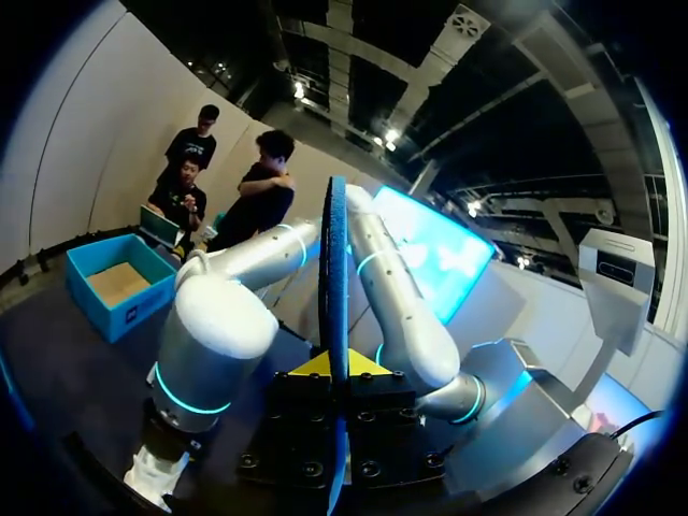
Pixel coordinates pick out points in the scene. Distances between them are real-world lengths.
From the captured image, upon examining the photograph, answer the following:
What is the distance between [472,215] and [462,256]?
17.163 feet

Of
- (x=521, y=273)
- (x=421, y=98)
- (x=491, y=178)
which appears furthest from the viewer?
(x=491, y=178)

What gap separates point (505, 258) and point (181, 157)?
25.188ft

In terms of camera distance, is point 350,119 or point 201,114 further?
point 350,119

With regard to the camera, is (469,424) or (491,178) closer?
(469,424)

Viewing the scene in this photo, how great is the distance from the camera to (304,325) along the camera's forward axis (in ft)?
7.495

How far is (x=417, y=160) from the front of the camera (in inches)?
214.96

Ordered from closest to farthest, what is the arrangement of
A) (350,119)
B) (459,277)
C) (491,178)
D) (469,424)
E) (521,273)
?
1. (469,424)
2. (459,277)
3. (521,273)
4. (491,178)
5. (350,119)

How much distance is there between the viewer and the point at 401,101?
11.995 feet

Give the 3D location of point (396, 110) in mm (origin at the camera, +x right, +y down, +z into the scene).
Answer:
(1168, -3318, 4015)

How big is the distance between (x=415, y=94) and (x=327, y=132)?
3.072 m

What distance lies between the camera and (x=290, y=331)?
2.290 m

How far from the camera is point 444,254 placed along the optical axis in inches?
58.93

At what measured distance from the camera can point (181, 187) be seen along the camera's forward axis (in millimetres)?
1550

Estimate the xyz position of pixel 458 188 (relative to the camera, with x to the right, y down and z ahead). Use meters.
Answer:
(3.103, -1.996, 5.276)

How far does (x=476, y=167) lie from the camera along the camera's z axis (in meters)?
4.192

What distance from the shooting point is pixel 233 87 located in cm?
383.7

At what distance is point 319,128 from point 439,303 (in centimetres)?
601.8

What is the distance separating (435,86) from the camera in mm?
2764

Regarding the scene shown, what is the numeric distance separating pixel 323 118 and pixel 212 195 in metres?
4.757

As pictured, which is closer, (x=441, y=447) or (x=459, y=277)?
(x=441, y=447)

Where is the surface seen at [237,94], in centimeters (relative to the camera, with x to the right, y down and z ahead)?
(-262.9, -423.8, 405.7)

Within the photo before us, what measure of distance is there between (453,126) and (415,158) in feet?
6.430
